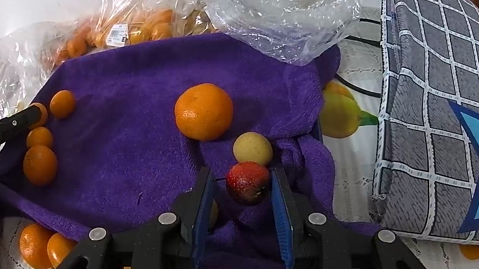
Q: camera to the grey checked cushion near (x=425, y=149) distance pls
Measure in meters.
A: Approx. 0.121 meters.
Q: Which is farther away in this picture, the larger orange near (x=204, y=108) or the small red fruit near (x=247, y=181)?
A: The larger orange.
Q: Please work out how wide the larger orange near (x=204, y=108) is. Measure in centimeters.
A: Approx. 4.2 centimeters.
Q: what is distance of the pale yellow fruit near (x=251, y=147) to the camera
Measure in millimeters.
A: Approx. 144 millimeters.
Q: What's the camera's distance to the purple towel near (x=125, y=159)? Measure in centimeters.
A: Approx. 17.2 centimeters.
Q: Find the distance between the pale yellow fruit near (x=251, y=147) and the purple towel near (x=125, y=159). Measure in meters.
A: Approx. 0.107 meters.
